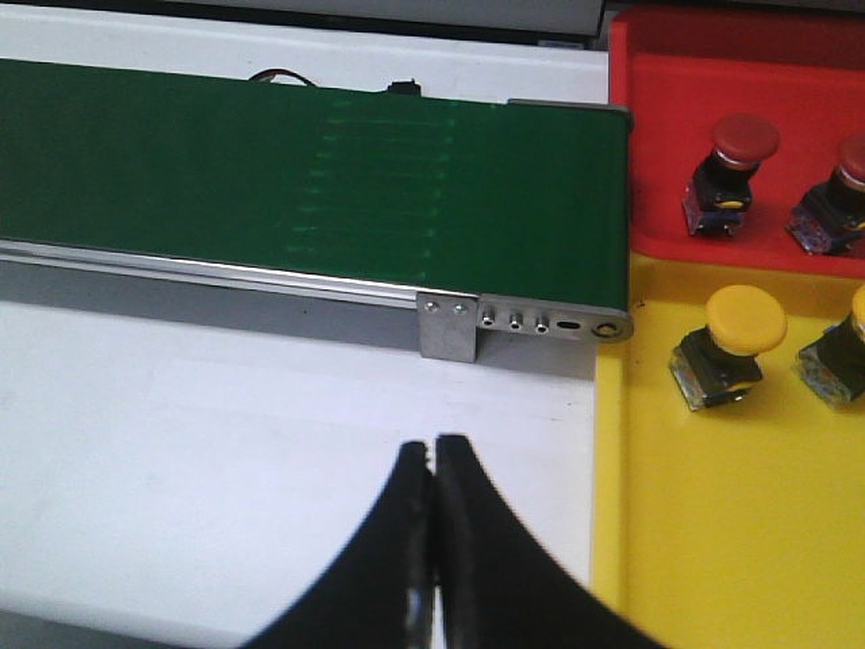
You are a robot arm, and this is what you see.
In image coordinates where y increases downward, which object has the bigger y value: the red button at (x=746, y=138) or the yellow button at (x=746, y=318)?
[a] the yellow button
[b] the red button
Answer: [a] the yellow button
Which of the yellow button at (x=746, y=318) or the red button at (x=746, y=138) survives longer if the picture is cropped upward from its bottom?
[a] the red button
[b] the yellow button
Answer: [a] the red button
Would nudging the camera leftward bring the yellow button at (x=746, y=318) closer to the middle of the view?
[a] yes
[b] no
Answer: [b] no
